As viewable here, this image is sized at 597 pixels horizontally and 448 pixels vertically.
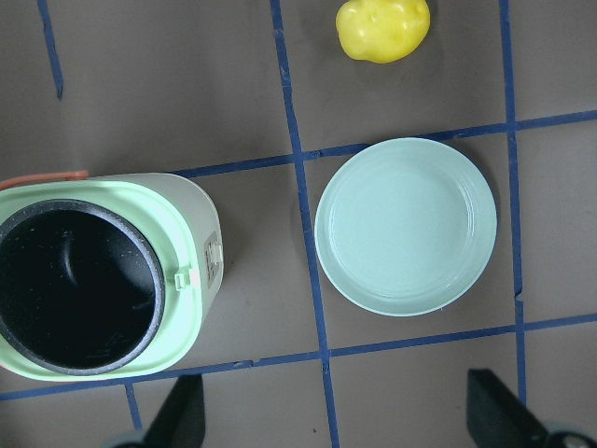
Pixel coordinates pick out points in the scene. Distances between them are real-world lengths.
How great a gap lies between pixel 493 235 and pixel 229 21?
1.211ft

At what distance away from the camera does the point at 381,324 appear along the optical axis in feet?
1.71

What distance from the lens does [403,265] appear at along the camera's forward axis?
0.50m

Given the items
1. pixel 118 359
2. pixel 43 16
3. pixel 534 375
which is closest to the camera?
pixel 118 359

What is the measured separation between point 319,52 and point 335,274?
0.798ft

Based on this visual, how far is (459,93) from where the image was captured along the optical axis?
18.49 inches

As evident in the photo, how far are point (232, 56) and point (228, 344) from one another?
0.33 m

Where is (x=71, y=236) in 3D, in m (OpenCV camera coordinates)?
(-0.229, 0.015, 0.423)

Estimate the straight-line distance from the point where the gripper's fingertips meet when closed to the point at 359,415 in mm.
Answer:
432

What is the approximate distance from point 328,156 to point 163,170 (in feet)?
0.61

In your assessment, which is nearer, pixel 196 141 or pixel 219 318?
pixel 196 141

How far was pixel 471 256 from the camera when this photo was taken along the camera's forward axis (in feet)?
1.61

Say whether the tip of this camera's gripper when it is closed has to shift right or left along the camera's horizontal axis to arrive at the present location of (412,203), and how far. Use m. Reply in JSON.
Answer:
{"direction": "right", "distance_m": 0.111}

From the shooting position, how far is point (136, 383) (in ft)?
1.75

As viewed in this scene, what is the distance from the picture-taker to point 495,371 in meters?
0.53

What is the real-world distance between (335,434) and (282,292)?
20.2cm

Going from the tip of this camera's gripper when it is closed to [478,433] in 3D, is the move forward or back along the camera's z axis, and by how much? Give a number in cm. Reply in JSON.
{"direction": "back", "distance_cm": 2.1}

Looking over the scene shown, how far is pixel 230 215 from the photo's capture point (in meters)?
0.49

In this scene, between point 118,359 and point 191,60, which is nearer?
point 118,359

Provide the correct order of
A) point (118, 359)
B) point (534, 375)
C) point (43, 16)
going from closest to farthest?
point (118, 359), point (43, 16), point (534, 375)

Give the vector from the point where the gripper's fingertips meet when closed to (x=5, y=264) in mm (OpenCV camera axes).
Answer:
(-252, -25, 186)

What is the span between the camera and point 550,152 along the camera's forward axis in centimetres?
48.3

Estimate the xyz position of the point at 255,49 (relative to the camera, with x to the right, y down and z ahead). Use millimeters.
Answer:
(-52, -183, 461)

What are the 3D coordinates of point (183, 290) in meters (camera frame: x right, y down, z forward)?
(-0.096, 0.055, 0.341)

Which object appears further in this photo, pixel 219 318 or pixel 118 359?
pixel 219 318

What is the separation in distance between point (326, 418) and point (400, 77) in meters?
0.42

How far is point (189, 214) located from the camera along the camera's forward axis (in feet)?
1.19
